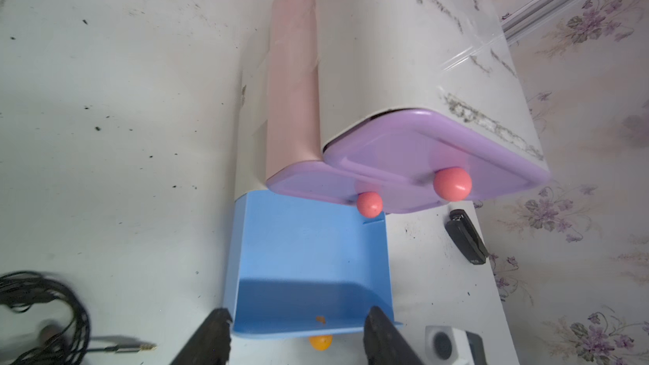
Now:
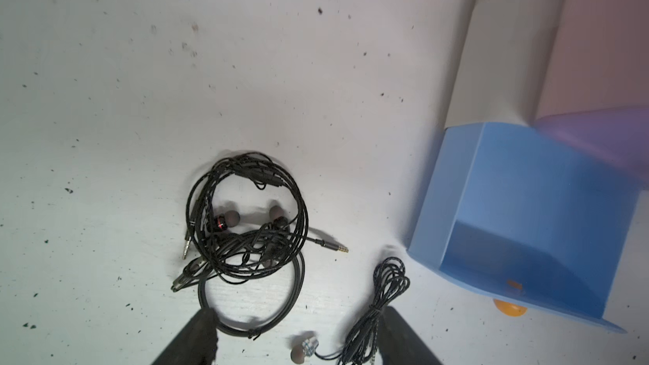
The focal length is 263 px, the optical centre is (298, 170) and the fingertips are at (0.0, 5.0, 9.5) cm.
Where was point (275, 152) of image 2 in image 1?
[49, 265]
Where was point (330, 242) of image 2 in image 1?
[128, 345]
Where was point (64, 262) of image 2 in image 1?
out of view
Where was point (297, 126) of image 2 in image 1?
[78, 233]
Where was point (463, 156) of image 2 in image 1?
[240, 222]
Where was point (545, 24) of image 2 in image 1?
[260, 122]
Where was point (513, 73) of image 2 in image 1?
[255, 154]
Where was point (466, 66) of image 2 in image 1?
[240, 153]
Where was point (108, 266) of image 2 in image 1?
out of view
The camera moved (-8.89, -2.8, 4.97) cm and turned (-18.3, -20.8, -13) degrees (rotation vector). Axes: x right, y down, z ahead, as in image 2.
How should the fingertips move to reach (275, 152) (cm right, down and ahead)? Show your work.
Match in image 1: (49, 265)
Lens distortion: small
With the camera's turn undone = (49, 265) rotated by (18.3, 20.8, 13) degrees = (189, 132)
Parallax in x = 189 - 275 = -86 px
Pixels from centre = 189 - 298 = -109 px
Depth = (focal length * move right - pixels from centre * move ahead) / parallax = (263 * (-8.89) - (-109) * 4.97) / (-86) = (-2338.07 - (-541.73)) / (-86) = -1796.34 / (-86) = 20.9 cm
Right of the camera = (x - centre x) * depth / focal length = (275 - 298) * 20.9 / 263 = -1.8 cm
Down from the camera = (y - centre y) * depth / focal length = (152 - 170) * 20.9 / 263 = -1.4 cm
Offset = (right, down, depth) - fingertips = (-1.8, -1.4, 20.9) - (0.0, 5.0, 9.5) = (-1.8, -6.4, 11.4) cm
Is that point where the fingertips would close? no
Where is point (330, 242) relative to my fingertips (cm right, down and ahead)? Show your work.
Match in image 1: (128, 345)
Lens distortion: small
With the camera's turn undone = (128, 345) rotated by (18.3, 20.8, 13) degrees = (235, 205)
Parallax in x = 235 - 330 = -95 px
Pixels from centre = 235 - 298 = -63 px
Depth = (focal length * move right - pixels from centre * move ahead) / parallax = (263 * (-8.89) - (-63) * 4.97) / (-95) = (-2338.07 - (-313.11)) / (-95) = -2024.96 / (-95) = 21.3 cm
Right of the camera ~ 2.6 cm
Down from the camera ~ 5.5 cm
Offset = (right, down, depth) - fingertips = (2.6, 5.5, 21.3) - (0.0, 5.0, 9.5) = (2.6, 0.5, 11.8) cm
Is that point where the fingertips would close? no
